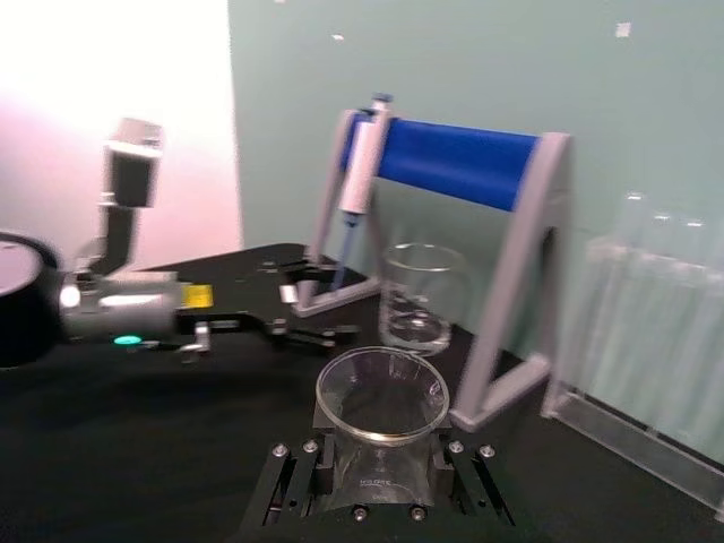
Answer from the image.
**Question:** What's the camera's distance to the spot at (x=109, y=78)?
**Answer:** About 0.836 m.

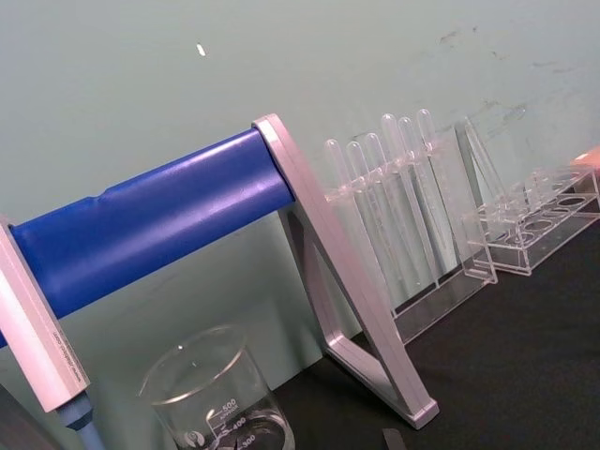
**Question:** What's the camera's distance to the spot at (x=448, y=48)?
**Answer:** About 0.582 m.

